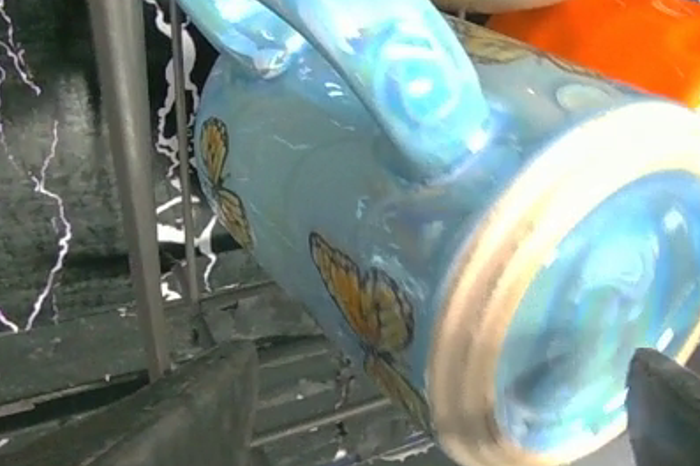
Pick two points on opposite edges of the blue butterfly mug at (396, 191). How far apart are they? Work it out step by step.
Actual size ≈ 13.4 cm
Endpoints: (206, 89), (692, 350)
Size in the image = √((692 - 206)² + (350 - 89)²) = 552 px
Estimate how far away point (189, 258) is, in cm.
25.0
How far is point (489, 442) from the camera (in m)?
0.145
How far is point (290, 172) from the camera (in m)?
0.167
